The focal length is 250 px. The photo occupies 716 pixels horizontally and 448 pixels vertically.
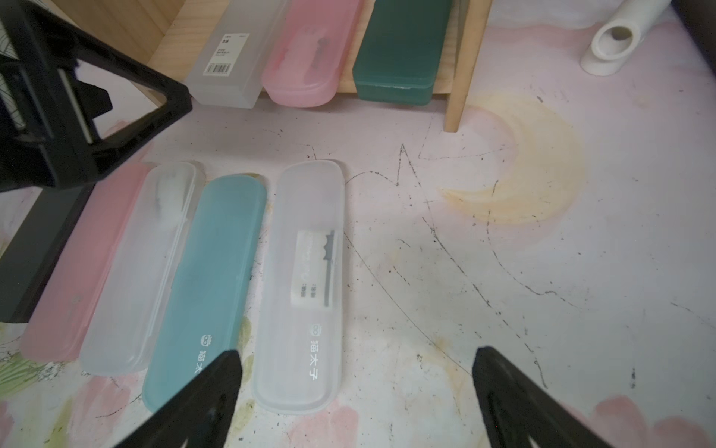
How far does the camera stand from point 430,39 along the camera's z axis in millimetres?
208

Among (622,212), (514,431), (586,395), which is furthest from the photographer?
(622,212)

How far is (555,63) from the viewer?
28.9 cm

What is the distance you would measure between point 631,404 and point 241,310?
1.033 ft

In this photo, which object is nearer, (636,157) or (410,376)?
(410,376)

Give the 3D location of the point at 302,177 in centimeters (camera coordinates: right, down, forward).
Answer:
(-5.7, -4.2, 27.8)

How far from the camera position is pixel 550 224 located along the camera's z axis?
0.226 m

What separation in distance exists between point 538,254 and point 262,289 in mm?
255

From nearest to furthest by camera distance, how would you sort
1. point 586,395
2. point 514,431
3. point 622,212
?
point 514,431 → point 586,395 → point 622,212

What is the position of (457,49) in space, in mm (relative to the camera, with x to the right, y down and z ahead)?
(88, -134, 213)

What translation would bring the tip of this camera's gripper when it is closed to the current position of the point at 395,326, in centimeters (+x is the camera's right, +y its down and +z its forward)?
(3.6, 3.8, 12.6)

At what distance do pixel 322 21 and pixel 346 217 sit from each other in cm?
18.7

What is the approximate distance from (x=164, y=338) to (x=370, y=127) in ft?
0.975

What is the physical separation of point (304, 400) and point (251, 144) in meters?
0.278

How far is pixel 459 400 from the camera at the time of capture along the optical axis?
7.57 inches

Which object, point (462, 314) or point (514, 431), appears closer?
point (514, 431)

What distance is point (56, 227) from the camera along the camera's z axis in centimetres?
30.2

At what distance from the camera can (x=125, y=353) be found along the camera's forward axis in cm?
23.8

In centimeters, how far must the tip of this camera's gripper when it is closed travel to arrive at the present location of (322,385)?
13.3

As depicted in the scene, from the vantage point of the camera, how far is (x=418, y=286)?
0.229 m

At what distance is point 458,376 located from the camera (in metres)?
0.198

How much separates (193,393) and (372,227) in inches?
7.89

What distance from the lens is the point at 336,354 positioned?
209 millimetres

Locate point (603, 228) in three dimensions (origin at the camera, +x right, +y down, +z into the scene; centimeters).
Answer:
(21.7, 0.8, 21.8)

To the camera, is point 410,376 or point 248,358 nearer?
point 410,376

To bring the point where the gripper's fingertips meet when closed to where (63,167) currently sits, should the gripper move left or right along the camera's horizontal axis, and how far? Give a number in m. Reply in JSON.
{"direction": "left", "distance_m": 0.128}

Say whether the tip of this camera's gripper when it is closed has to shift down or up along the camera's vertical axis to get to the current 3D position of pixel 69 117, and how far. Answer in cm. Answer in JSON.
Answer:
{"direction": "up", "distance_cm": 9.1}
